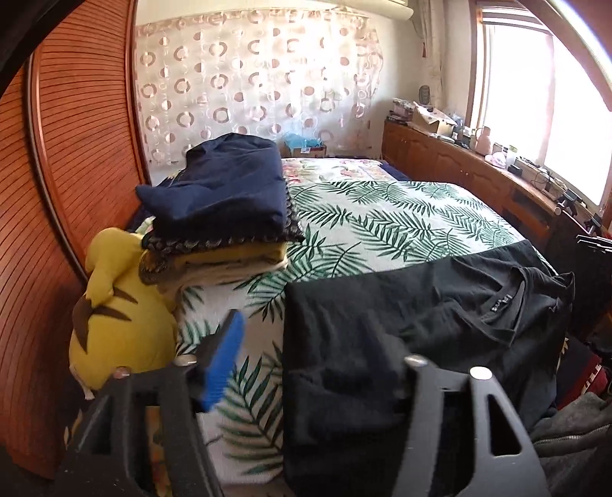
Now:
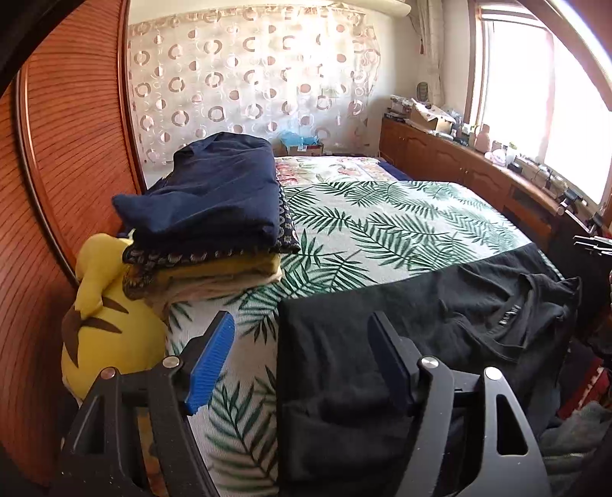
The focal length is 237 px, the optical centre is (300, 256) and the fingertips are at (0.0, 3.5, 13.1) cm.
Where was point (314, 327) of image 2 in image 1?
[317, 306]
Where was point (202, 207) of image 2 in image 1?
[216, 198]
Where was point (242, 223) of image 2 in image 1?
[253, 213]
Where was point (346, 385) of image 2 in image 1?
[347, 356]
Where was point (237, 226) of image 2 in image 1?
[249, 215]
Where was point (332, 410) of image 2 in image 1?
[335, 378]
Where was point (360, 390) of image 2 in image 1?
[359, 361]
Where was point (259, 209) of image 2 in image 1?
[268, 201]
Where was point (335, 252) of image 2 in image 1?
[336, 244]
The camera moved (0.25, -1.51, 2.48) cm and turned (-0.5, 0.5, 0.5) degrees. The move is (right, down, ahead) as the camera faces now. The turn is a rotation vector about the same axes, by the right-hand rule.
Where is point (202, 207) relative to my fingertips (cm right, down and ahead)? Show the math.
Match in image 1: (216, 198)
Lens distortion: too large to triangulate
Depth ≈ 20.3 cm
Right of the camera ≈ -9.1 cm
Down from the camera ≈ -4.6 cm
From the fingertips = (right, down, depth) - fingertips = (-9.1, -4.6, 20.3) - (0.0, 3.5, 13.1) = (-9.1, -8.1, 7.2) cm
Is that point where the fingertips would close? no
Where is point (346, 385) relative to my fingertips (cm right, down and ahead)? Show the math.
Match in image 1: (347, 356)
Lens distortion: too large to triangulate
Depth ≈ 15.3 cm
Right of the camera ≈ 3.4 cm
Down from the camera ≈ 9.5 cm
From the fingertips = (right, down, depth) - fingertips = (3.4, 9.5, 15.3) - (0.0, 3.5, 13.1) = (3.4, 6.0, 2.2) cm
Is that point where the fingertips would close? no
